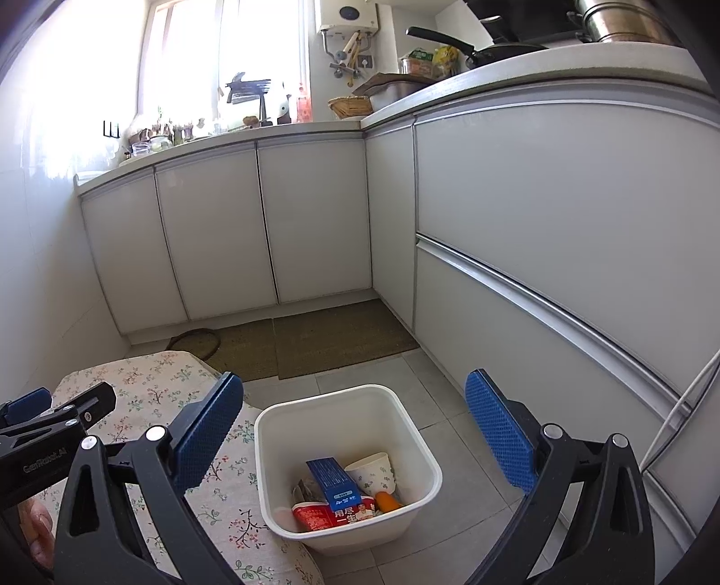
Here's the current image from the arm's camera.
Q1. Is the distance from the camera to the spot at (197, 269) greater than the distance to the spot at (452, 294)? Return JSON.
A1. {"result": true}

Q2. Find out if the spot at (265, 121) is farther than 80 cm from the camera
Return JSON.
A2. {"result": true}

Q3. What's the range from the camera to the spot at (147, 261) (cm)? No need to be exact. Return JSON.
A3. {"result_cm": 88}

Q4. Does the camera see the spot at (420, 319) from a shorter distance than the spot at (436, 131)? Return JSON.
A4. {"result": false}

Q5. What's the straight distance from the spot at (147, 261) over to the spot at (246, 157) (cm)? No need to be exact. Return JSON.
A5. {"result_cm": 57}

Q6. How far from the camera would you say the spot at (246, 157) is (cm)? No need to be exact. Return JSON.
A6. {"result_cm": 85}

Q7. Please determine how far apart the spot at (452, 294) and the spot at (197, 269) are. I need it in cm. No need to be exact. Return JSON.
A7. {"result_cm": 92}

